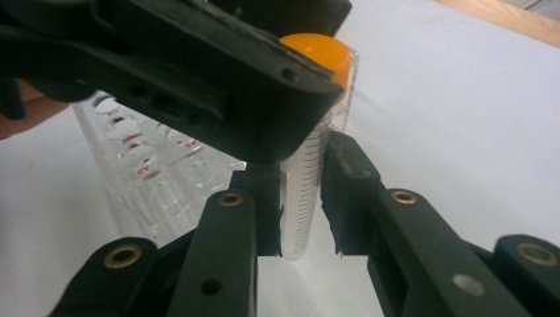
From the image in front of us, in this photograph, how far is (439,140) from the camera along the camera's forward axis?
0.727ft

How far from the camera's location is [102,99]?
0.164 metres

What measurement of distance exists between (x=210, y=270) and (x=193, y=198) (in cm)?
14.1

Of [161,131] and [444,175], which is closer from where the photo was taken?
[161,131]

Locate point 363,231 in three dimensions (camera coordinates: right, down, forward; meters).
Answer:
(0.024, 0.020, 0.081)

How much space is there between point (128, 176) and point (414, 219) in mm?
119

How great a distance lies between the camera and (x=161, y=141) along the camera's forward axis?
0.145 metres

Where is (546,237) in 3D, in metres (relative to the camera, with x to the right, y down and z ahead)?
(0.162, 0.047, 0.173)

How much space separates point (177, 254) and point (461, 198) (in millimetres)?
192

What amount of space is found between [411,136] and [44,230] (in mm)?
274

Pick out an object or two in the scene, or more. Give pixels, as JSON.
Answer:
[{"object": "clear graduated tube", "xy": [301, 192]}, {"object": "clear plastic rack", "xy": [145, 164]}]

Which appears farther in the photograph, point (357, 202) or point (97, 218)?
point (97, 218)

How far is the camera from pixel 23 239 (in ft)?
0.623

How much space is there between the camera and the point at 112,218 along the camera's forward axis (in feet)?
0.642

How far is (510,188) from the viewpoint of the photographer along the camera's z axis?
0.194 m

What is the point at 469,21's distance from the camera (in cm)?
32.0

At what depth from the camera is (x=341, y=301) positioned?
0.519 feet

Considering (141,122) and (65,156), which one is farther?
(65,156)
